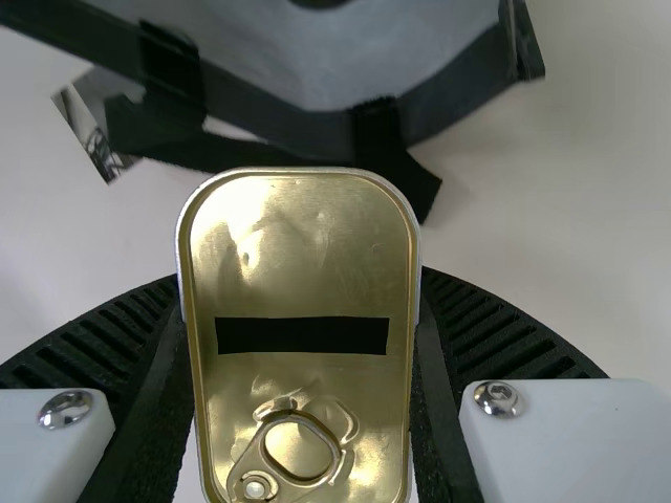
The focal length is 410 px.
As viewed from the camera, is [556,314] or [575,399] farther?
[556,314]

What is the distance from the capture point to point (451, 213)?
223 millimetres

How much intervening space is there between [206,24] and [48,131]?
115mm

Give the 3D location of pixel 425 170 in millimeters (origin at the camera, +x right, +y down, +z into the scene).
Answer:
(48, -44, 225)

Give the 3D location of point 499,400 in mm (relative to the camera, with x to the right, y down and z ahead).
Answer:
(25, 23, 63)

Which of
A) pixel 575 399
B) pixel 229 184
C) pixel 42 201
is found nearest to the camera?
pixel 575 399

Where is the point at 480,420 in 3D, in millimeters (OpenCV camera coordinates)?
(22, 25, 61)

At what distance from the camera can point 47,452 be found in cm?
5.6

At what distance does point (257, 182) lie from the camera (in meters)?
0.09

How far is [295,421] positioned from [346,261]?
0.130ft

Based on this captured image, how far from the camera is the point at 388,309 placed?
9.5 cm

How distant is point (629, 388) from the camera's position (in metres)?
0.06

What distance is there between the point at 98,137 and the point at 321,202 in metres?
0.21

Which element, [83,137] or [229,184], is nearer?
[229,184]

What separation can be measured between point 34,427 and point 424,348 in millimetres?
67

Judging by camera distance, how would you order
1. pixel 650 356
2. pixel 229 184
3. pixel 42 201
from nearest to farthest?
1. pixel 229 184
2. pixel 650 356
3. pixel 42 201

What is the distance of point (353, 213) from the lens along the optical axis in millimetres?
92

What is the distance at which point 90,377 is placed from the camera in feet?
0.24

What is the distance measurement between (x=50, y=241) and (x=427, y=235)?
0.22 m

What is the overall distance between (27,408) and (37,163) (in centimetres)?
23.7

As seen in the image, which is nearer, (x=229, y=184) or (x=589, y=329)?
(x=229, y=184)

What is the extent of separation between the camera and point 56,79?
24.8 centimetres

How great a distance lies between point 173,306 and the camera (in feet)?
0.32
